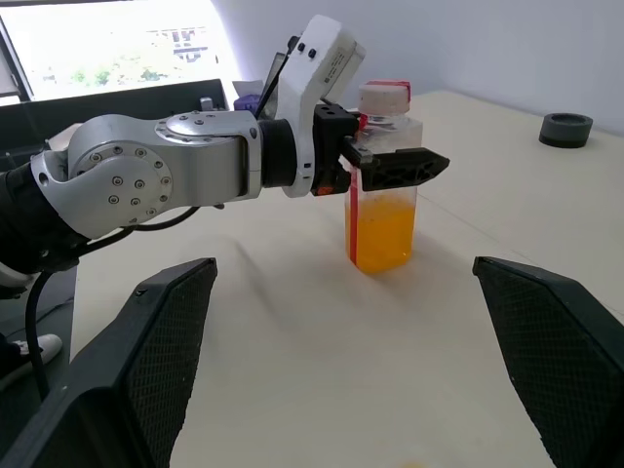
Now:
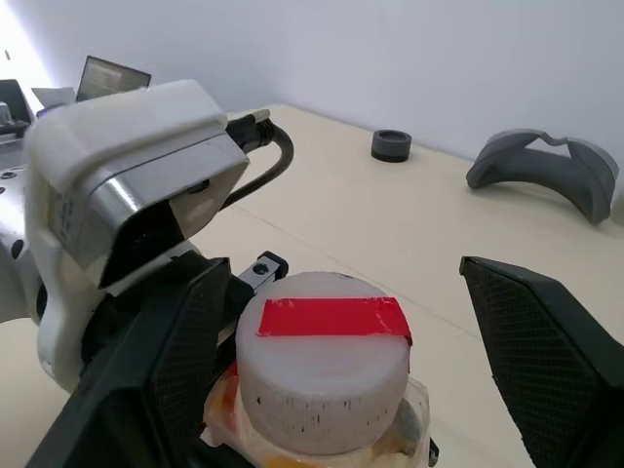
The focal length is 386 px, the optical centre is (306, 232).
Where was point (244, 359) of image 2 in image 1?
moved
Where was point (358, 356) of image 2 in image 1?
moved
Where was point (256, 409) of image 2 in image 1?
moved
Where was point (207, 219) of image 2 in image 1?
moved
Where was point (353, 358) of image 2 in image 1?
moved
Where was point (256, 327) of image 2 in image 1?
moved
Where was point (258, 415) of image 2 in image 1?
moved
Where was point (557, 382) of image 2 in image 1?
on the gripper
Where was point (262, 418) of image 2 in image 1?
moved
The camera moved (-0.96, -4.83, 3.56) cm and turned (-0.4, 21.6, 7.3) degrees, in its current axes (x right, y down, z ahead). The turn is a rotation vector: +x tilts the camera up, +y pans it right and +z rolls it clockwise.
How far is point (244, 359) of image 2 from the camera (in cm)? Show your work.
Same point in image 1: it moved, so can't triangulate
Depth ~ 9.0 cm
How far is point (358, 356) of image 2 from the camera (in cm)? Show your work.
Same point in image 1: it moved, so can't triangulate
Depth ~ 8.8 cm
